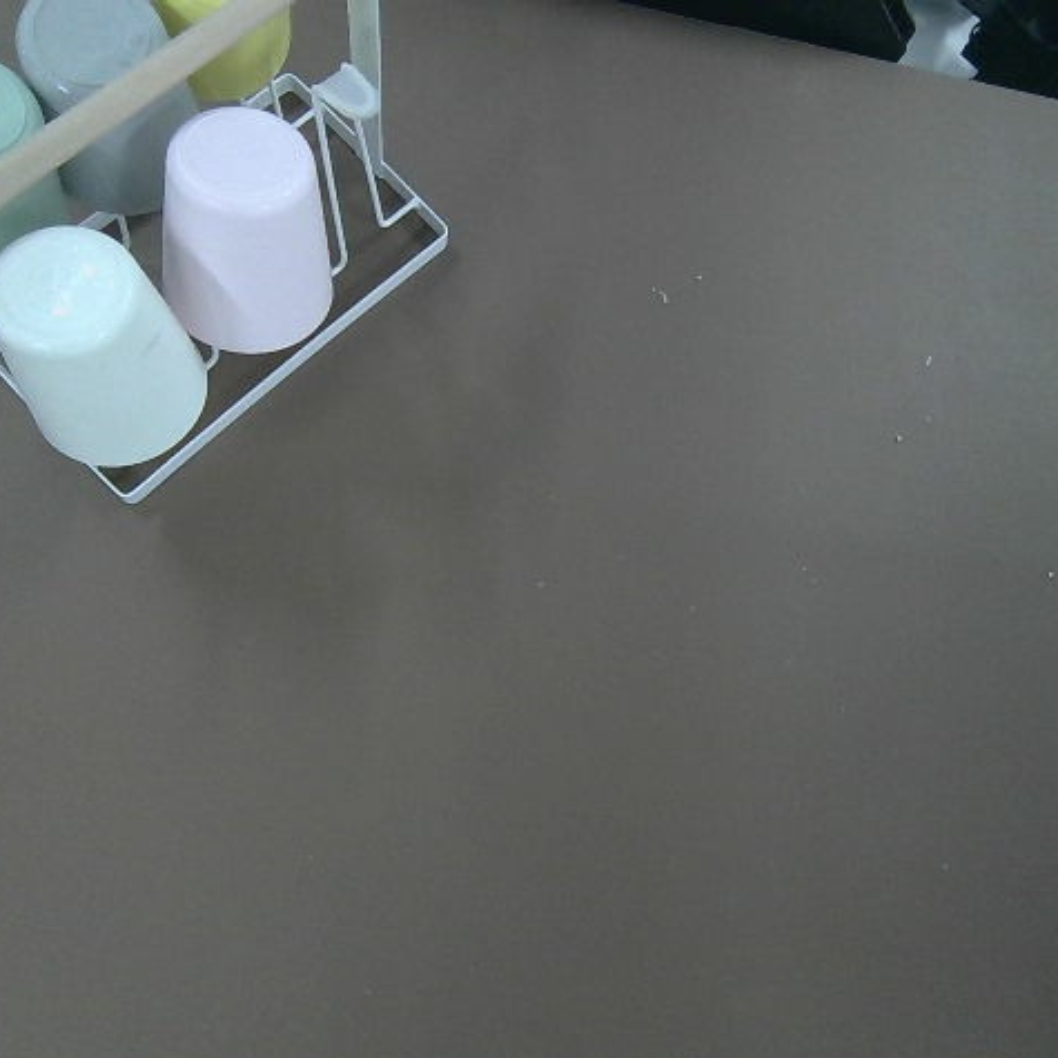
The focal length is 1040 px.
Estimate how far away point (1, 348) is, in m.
0.392
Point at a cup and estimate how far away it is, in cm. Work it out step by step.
Position in the image: (108, 373)
Edges: (35, 234), (154, 456)
Size in the image = √((154 − 35)² + (456 − 234)²) = 252 px
Physical size ≈ 10.3 cm
Distance from the camera = focal length × physical size ÷ size in the image = 1040 × 10.3 ÷ 252 = 42.5 cm
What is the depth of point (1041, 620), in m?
0.594
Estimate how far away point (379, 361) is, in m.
0.571
